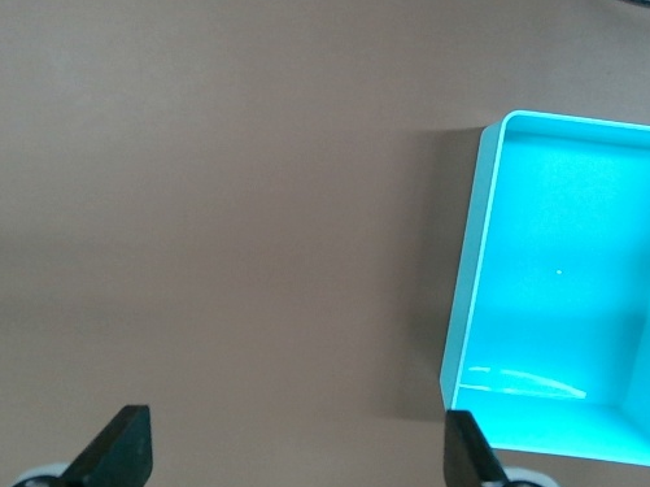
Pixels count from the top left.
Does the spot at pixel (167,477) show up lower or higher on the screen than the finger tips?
lower

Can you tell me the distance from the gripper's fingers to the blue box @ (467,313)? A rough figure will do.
~0.34m

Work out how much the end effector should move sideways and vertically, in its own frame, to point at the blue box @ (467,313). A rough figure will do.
right 0.14m, down 0.05m

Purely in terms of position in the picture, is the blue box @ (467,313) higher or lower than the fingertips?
higher

